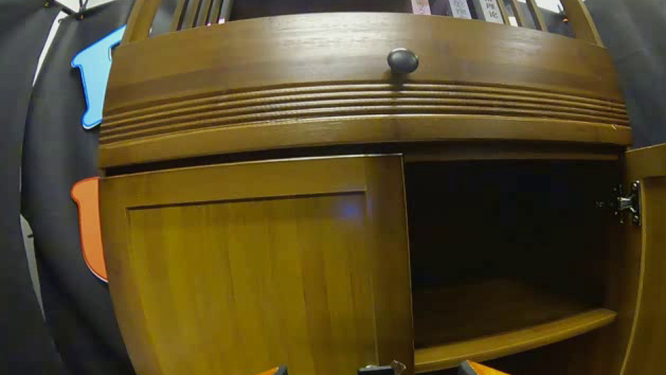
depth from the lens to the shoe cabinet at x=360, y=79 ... 266 mm
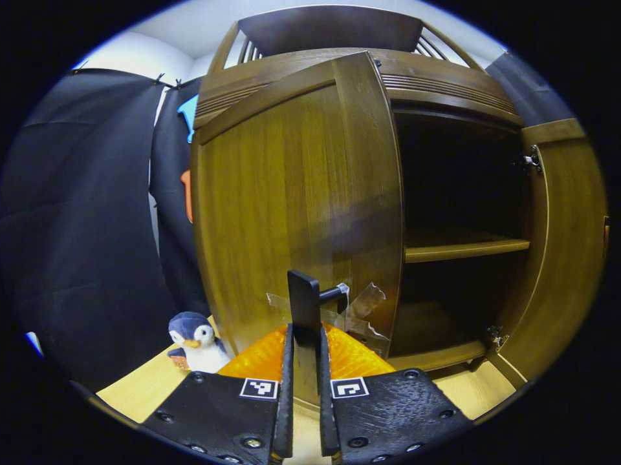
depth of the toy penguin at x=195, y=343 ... 300 mm
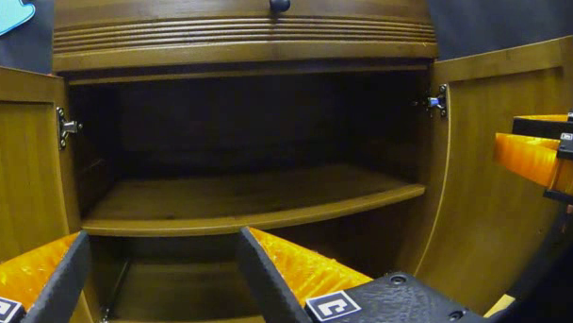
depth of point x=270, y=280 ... 103 mm
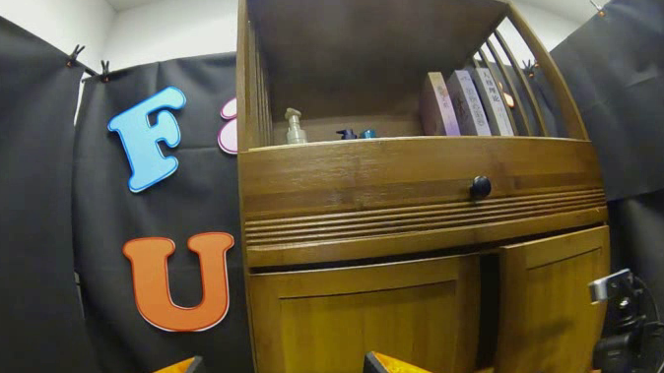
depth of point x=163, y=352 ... 593 mm
